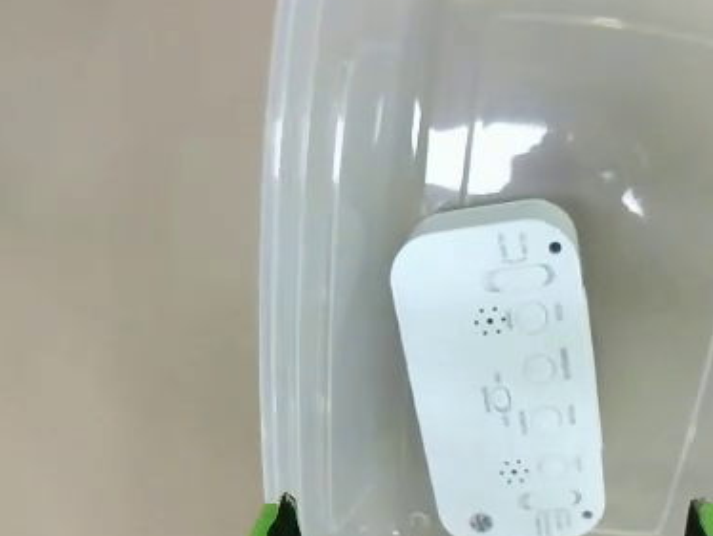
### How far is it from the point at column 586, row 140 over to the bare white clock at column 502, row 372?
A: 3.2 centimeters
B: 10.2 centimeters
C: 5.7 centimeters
B

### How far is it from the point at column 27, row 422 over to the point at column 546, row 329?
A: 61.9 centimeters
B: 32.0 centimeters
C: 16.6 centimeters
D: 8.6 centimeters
B

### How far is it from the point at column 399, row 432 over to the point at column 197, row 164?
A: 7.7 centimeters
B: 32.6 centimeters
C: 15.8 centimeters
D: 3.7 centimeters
C

